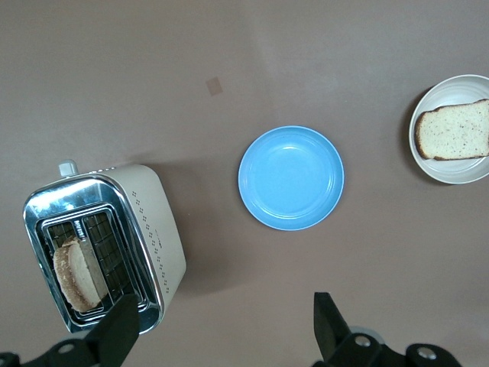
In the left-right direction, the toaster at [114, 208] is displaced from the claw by 17.1 centimetres left.
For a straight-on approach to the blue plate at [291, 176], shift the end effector 9.5 centimetres right and 4.7 centimetres up.
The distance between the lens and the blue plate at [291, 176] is 56.9 centimetres.
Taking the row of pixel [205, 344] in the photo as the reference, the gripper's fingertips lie above it.
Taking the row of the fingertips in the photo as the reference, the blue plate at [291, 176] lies above it.
